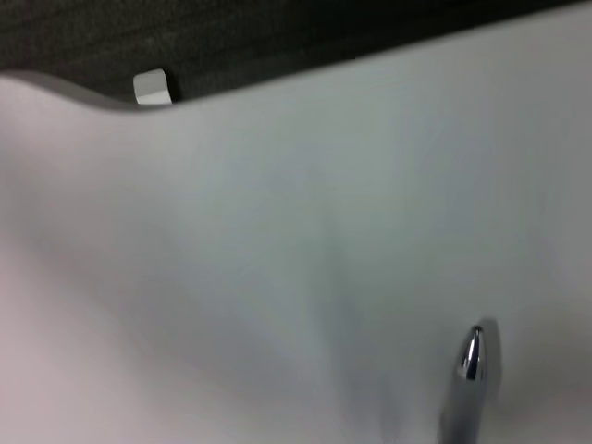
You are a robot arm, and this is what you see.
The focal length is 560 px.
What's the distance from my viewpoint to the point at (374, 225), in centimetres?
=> About 18.5 cm
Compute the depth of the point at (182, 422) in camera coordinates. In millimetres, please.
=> About 228 mm
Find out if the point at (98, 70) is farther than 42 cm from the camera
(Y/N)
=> Y
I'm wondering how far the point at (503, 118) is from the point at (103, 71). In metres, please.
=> About 0.963 m
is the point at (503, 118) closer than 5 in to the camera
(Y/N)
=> N
